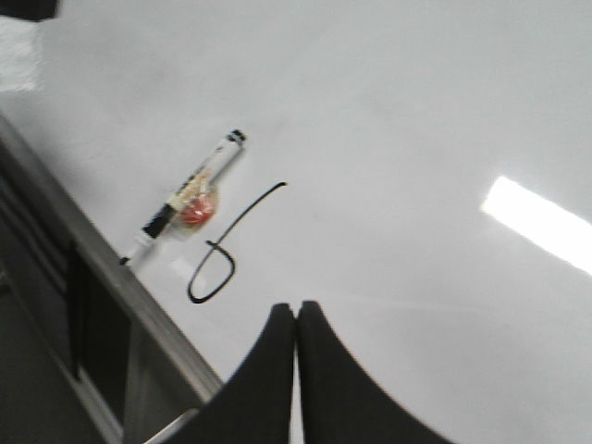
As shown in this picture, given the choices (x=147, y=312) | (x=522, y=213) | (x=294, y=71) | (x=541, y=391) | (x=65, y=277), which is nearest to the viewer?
(x=541, y=391)

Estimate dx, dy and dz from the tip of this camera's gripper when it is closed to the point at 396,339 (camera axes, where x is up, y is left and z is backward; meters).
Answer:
(-0.055, -0.065, -0.194)

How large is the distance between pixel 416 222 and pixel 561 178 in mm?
100

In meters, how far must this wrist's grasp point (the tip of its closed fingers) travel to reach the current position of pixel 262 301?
0.234

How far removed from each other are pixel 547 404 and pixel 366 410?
0.863 ft

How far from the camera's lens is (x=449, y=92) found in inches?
13.97

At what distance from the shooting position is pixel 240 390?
0.243 ft

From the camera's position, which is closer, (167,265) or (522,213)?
(522,213)

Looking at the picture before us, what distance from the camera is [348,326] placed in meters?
0.323

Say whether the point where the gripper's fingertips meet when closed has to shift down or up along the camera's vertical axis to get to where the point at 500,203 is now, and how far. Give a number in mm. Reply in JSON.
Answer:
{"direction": "up", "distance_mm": 38}

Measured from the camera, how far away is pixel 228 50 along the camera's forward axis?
0.437 metres

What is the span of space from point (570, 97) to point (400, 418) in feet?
1.091

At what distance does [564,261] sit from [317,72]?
0.243 meters

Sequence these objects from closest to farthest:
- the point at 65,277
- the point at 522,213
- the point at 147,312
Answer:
the point at 522,213, the point at 147,312, the point at 65,277

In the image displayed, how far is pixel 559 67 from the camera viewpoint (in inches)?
13.08

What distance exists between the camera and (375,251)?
33.5 centimetres

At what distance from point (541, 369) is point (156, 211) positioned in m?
0.314

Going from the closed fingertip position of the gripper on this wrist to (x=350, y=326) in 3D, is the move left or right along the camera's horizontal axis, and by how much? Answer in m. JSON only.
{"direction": "right", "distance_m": 0.035}

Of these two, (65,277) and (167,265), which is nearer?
(167,265)

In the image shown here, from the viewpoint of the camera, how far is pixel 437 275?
0.316m

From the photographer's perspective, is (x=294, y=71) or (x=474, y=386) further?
(x=294, y=71)

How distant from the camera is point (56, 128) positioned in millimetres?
465

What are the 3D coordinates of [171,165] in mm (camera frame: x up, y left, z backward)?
(43, 116, -412)

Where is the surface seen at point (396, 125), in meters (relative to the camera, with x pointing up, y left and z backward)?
(0.069, -0.077, -0.361)

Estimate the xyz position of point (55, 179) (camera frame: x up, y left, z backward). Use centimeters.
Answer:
(3.1, 23.4, -43.7)

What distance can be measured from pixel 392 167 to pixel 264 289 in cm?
13.7

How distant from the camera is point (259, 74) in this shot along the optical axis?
0.418m
